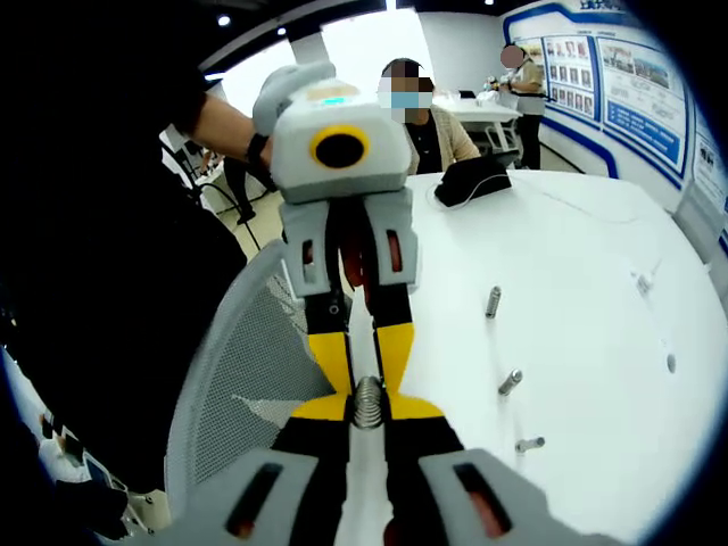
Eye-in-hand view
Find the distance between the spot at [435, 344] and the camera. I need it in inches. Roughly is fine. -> About 12 inches.
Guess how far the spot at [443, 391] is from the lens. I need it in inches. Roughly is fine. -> About 10 inches.
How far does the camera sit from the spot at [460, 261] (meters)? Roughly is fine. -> About 0.41 meters.
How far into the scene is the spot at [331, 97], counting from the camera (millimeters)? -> About 83 millimeters.
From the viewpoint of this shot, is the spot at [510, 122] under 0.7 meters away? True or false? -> False.
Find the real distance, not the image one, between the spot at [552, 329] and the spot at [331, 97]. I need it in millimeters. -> About 375 millimeters.
